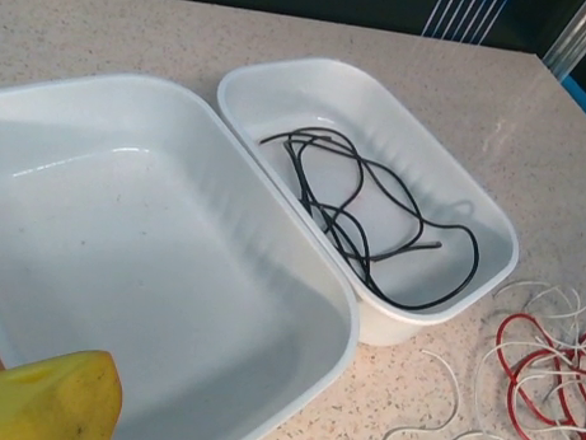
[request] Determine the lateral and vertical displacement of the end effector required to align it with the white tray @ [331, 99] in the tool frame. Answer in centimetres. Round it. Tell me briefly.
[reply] You'd move 3 cm left and 5 cm down.
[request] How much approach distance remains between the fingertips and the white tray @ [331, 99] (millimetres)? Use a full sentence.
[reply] The white tray @ [331, 99] lies ahead of the gripper tips, along the gripper axis, by 389 mm.
